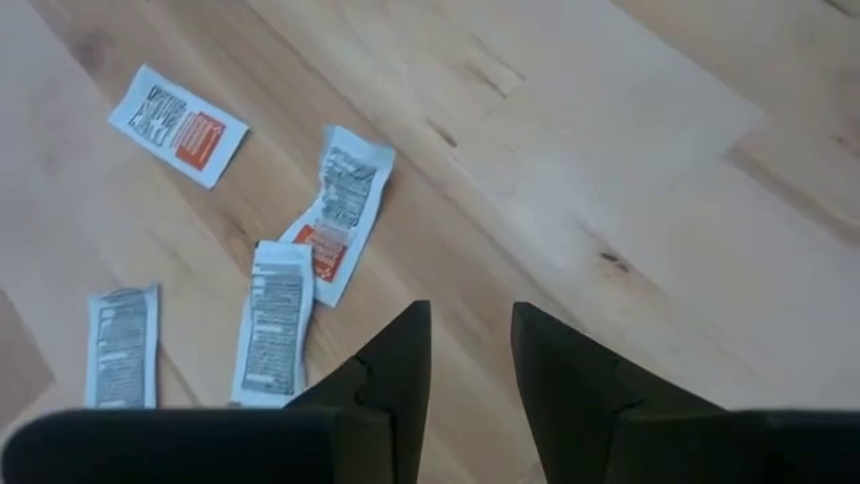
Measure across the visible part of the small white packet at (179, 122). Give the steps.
Real size ≈ 3.1 cm
Endpoints: (158, 156), (196, 96)
Size in the image = √((196 − 158)² + (156 − 96)²) = 71 px
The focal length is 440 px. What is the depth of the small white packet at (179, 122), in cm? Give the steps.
Distance from the camera = focal length × real size ÷ size in the image = 440 × 3.1 ÷ 71 = 19.2 cm
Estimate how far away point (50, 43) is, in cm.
21.3
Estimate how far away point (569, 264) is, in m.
0.150
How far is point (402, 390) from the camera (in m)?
0.065
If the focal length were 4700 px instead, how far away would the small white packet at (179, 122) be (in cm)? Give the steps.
Distance from the camera = focal length × real size ÷ size in the image = 4700 × 3.1 ÷ 71 = 205.2 cm
